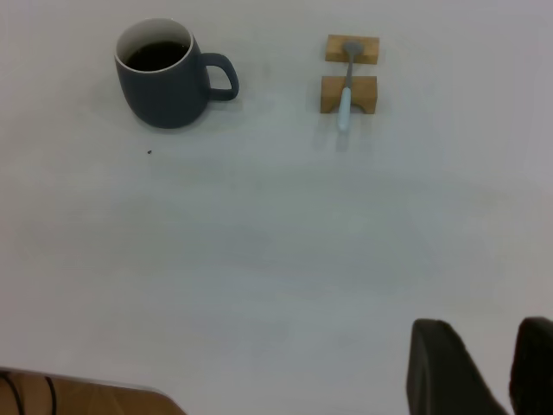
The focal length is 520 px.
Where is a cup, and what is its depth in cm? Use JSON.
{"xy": [164, 91], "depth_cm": 53.1}
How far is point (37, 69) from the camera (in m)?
0.631
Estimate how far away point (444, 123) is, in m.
0.574
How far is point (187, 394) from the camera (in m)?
0.443
